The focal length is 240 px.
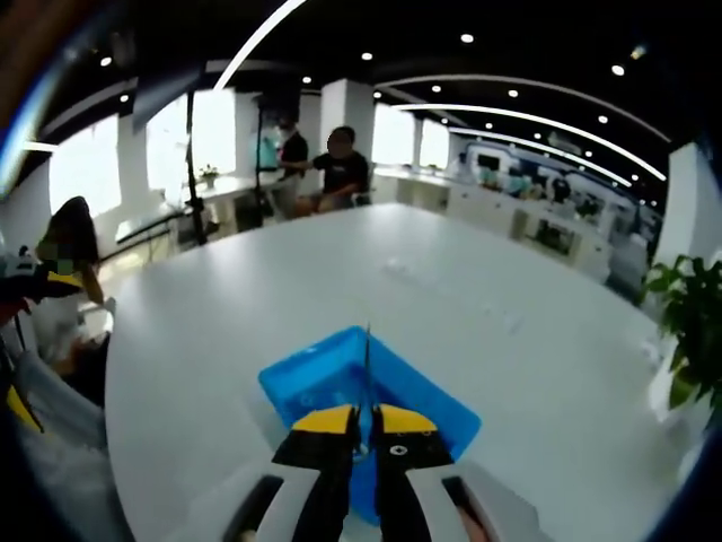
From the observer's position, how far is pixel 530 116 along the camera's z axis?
2.571m

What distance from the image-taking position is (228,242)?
615 millimetres

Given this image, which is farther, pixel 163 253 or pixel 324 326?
pixel 163 253

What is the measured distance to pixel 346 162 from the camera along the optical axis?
1.702 meters

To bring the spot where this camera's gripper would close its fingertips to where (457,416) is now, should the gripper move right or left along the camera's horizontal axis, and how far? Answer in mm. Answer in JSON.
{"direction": "right", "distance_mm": 78}

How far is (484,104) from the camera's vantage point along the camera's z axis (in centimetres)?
297.9

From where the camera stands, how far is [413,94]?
10.754 ft

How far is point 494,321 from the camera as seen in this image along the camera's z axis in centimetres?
36.7

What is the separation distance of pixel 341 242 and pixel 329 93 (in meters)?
3.640

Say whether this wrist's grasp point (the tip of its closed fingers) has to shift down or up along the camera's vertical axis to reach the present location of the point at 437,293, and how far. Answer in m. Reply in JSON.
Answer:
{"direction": "up", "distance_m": 0.053}

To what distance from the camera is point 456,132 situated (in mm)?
4478

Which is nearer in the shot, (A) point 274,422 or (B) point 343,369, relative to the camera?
(A) point 274,422

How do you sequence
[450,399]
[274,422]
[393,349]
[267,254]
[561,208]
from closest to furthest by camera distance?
[450,399] → [274,422] → [393,349] → [267,254] → [561,208]

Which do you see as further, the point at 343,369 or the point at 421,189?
the point at 421,189

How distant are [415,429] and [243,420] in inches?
8.25

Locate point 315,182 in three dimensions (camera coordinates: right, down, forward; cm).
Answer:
(-78.8, -171.6, 357.0)

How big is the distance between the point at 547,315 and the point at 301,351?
46.4cm

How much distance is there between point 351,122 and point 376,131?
1072 millimetres

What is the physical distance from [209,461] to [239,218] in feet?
8.620

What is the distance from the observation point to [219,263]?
0.497m

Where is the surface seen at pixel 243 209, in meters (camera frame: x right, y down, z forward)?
(-1.295, -0.845, 2.245)

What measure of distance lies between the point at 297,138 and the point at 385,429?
253.2cm

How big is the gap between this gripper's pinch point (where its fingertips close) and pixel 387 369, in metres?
0.118

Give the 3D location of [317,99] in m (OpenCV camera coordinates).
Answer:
(-0.789, -3.207, 3.105)

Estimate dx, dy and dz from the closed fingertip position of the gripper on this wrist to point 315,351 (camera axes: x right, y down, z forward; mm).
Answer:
(-53, 3, 109)

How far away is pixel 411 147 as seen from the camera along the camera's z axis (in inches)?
178.20

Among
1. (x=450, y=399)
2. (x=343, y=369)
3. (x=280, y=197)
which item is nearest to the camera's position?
(x=450, y=399)
